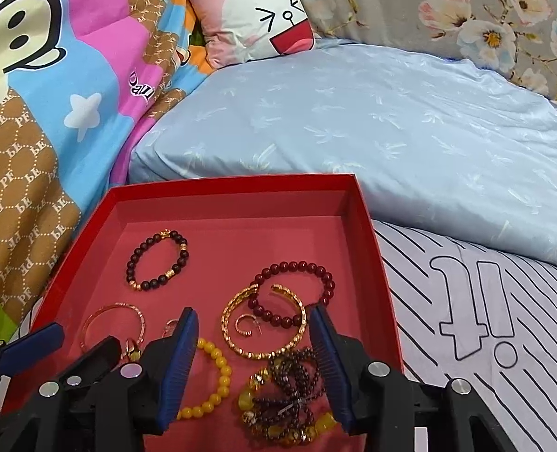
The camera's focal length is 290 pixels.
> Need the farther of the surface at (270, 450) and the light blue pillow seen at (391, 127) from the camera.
The light blue pillow seen at (391, 127)
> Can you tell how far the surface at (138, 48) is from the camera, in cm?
35.0 cm
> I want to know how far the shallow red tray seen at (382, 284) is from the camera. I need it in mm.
164 mm
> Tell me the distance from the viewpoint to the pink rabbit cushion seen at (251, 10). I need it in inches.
22.9 in
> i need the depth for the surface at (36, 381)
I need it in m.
0.131 m
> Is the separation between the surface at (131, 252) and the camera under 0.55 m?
Yes
